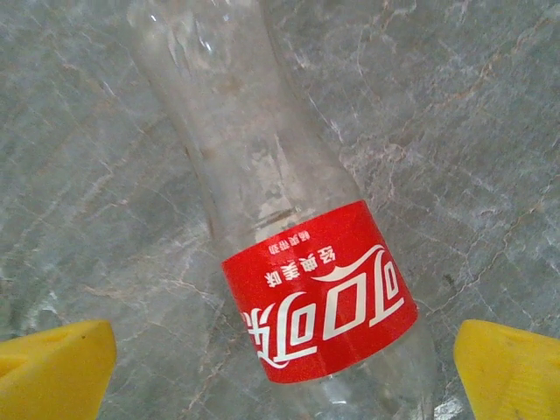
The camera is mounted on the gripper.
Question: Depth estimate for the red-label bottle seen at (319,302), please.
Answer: Close to 4.1 in.

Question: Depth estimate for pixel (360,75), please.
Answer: Close to 7.0 in.

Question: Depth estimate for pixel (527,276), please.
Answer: Close to 6.3 in.

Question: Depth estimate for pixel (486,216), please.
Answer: Close to 6.4 in.

